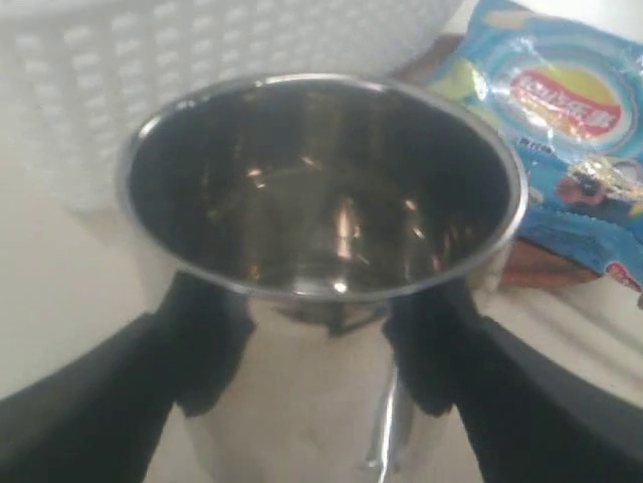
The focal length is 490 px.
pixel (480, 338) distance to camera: 102 millimeters
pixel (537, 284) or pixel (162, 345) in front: pixel (162, 345)
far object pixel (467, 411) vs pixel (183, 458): pixel (183, 458)
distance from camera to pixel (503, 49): 235 millimeters
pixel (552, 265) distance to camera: 217 millimeters
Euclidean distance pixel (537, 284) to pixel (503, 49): 110 millimeters
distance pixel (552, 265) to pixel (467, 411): 129 millimeters
